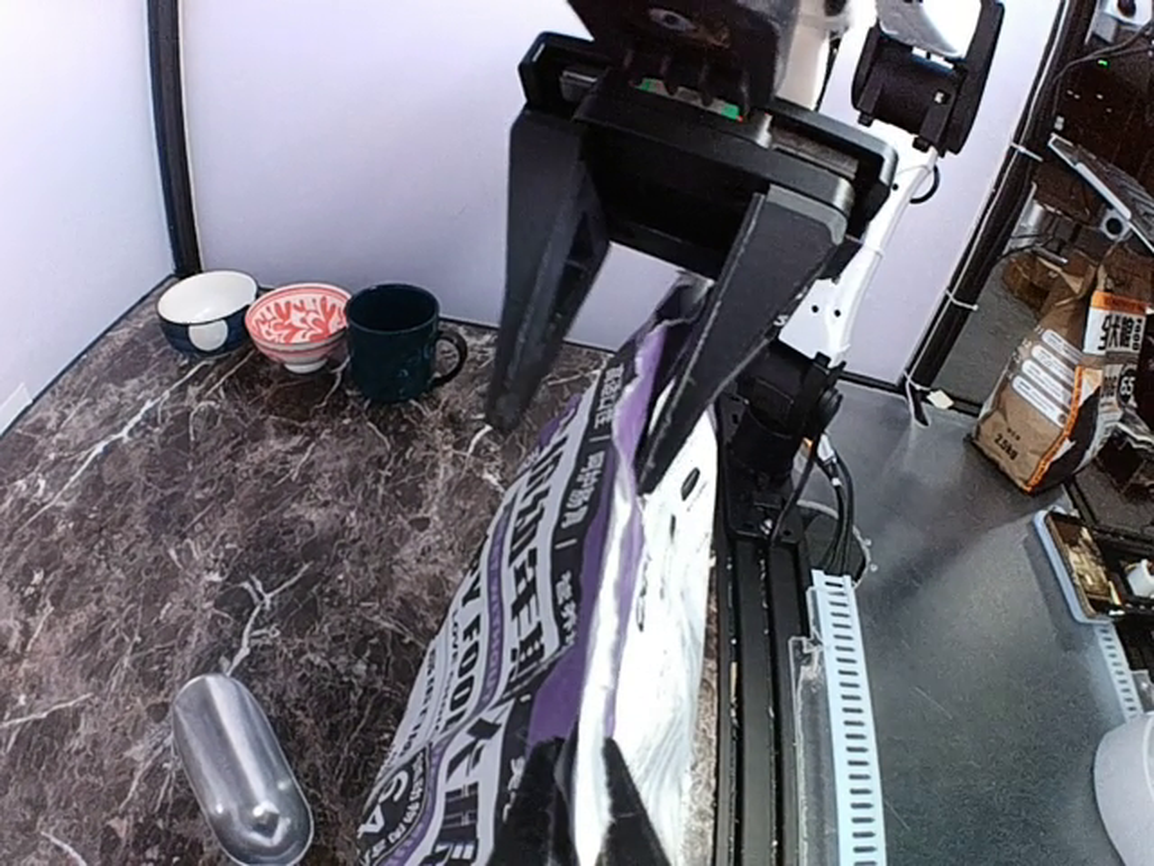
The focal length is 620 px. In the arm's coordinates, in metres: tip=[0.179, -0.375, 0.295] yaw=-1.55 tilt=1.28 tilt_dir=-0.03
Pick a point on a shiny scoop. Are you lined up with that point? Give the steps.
Shiny scoop: at (249, 798)
Going straight down, the gripper lands: below the image
Gap right in the image ≈ -0.140 m
Gap up in the image ≈ 0.041 m
Image right, in the arm's axes = (cos(yaw), sin(yaw)) = (cos(-1.55), sin(-1.55)) = (0.021, -1.000)
Image up, in the arm's axes = (-sin(yaw), cos(yaw)) = (1.000, 0.021)
Move = gap right × image right + gap up × image up = -0.140 × (0.021, -1.000) + 0.041 × (1.000, 0.021) = (0.038, 0.141) m
Goal = tip + move = (0.179, -0.375) + (0.038, 0.141) = (0.217, -0.234) m
Distance to move = √(0.038² + 0.141²) = 0.146 m
Lined up (within 0.02 m)? 0.146 ≥ 0.02, so no
